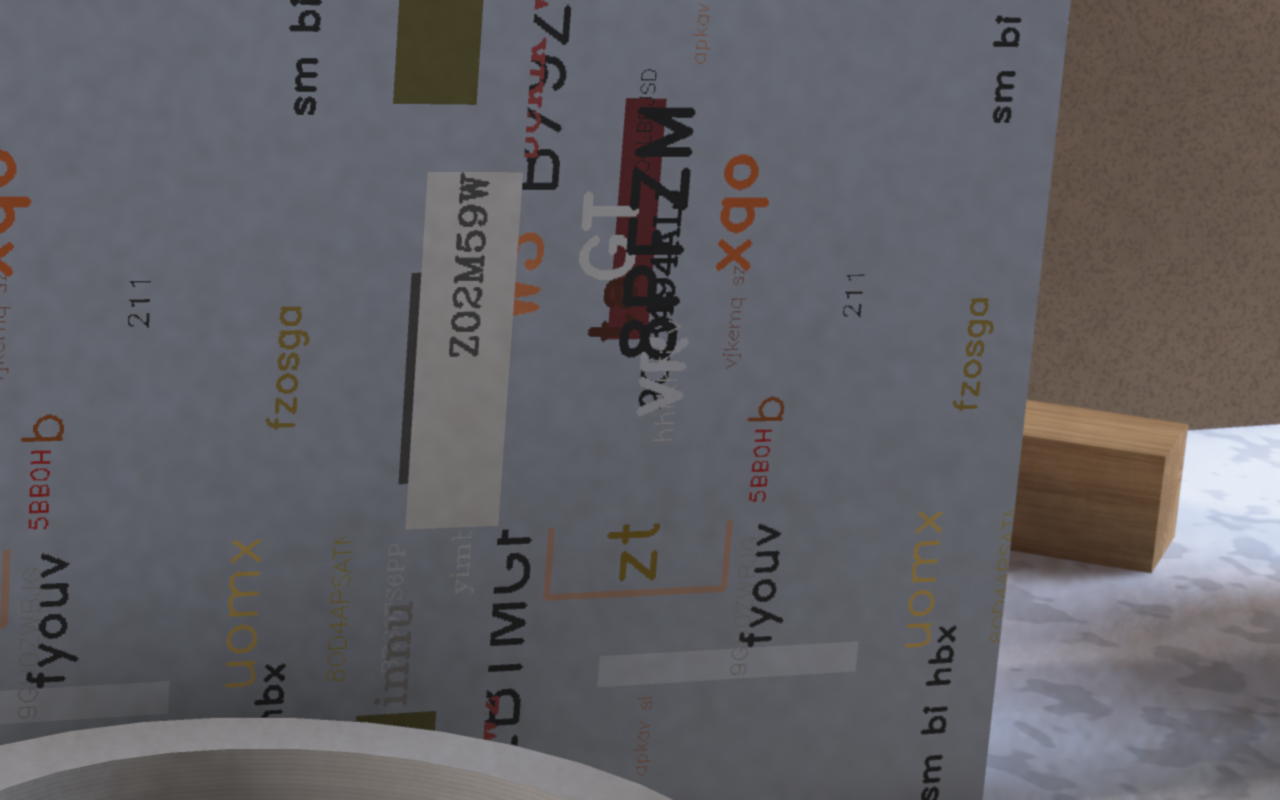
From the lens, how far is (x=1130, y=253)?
23.56 inches

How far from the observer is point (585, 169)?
0.368 metres

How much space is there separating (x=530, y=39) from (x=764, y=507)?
65 mm

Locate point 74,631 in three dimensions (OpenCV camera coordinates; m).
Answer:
(-0.063, 0.026, 0.359)

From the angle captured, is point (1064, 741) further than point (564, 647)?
Yes

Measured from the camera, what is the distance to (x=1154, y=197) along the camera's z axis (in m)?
0.598

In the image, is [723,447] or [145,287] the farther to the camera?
[723,447]

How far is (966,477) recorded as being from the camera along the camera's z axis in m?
0.398

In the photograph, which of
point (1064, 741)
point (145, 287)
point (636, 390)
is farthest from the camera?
point (1064, 741)

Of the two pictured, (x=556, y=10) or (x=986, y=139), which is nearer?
(x=556, y=10)

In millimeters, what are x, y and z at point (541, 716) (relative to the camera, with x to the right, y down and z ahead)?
(-12, 38, 384)

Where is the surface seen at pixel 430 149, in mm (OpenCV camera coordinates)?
(-23, -28, 360)

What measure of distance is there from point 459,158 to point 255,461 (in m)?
0.041

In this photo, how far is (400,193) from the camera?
0.360 m

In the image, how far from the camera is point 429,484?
0.371 metres

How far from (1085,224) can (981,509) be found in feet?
0.659

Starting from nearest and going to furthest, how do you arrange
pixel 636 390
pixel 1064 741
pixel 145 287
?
1. pixel 145 287
2. pixel 636 390
3. pixel 1064 741

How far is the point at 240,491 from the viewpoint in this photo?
1.188 ft

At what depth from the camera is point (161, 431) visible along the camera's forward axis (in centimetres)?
35.7

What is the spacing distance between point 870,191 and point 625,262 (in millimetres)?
32

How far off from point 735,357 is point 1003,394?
37 millimetres

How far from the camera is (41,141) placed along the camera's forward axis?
34.3cm

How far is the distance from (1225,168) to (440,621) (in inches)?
10.74
